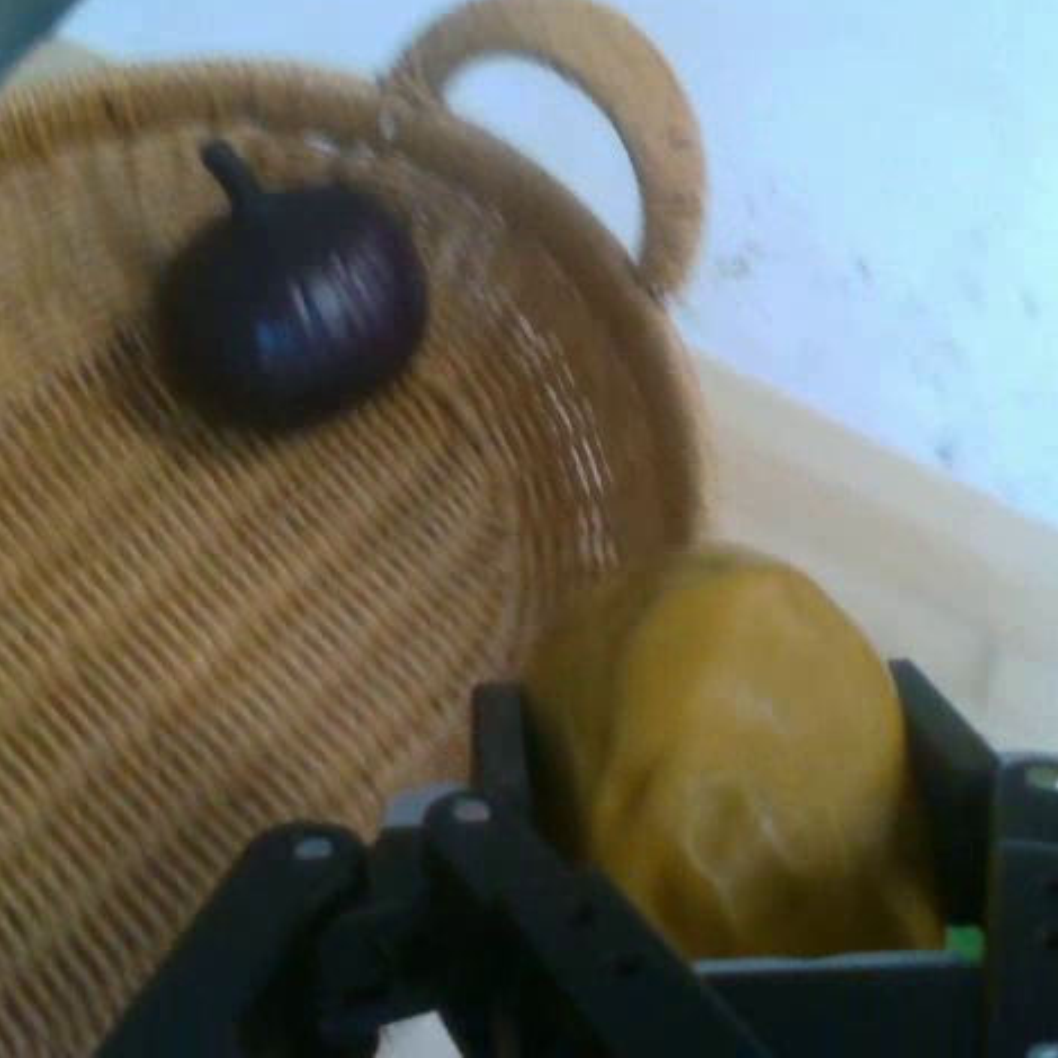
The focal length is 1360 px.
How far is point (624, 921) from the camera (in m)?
0.109
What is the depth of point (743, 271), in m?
0.464
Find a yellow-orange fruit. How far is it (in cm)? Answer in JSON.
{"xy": [734, 755], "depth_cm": 15.2}
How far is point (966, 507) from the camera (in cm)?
43.9
